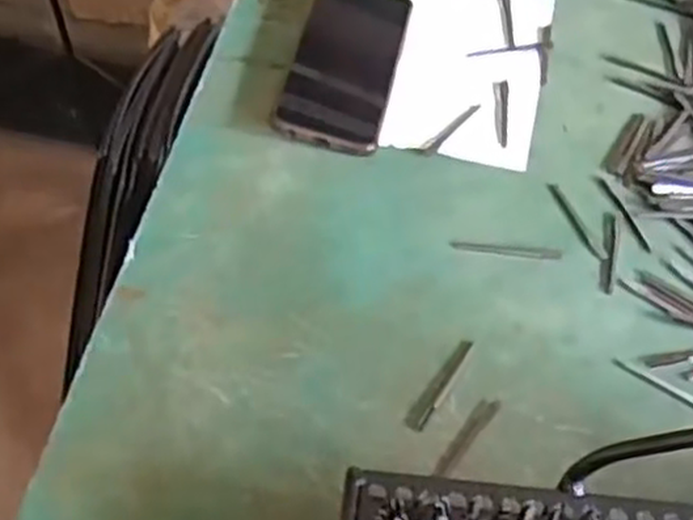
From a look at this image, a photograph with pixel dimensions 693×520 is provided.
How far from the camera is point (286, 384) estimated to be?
48.4cm

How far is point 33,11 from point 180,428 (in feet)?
4.034

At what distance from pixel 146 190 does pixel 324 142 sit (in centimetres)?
12.3

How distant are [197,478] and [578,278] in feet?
0.861

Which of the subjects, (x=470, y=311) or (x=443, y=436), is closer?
(x=443, y=436)

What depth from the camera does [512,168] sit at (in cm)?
60.1

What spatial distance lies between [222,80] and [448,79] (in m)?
0.166

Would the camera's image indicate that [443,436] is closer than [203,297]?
Yes

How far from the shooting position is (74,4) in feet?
4.654

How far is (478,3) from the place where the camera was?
2.311 ft

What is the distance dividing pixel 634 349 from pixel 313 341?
0.620 ft

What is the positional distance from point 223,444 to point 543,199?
27.0cm

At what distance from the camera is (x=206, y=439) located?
462mm

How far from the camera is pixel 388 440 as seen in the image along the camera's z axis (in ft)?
1.535

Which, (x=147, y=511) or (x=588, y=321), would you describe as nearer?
(x=147, y=511)

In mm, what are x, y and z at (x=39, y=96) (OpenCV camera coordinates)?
(-500, -267, 1438)

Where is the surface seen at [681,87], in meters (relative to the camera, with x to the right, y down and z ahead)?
(0.252, -0.130, 0.655)

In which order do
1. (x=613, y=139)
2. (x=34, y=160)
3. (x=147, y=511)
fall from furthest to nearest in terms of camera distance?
(x=34, y=160) → (x=613, y=139) → (x=147, y=511)

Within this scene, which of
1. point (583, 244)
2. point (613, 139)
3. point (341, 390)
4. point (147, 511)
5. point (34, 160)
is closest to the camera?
point (147, 511)

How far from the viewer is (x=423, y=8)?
27.00 inches

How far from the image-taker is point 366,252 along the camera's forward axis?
0.552m

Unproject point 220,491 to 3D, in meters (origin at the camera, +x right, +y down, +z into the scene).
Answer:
(-0.064, 0.119, 0.445)

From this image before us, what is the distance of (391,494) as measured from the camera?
381 mm
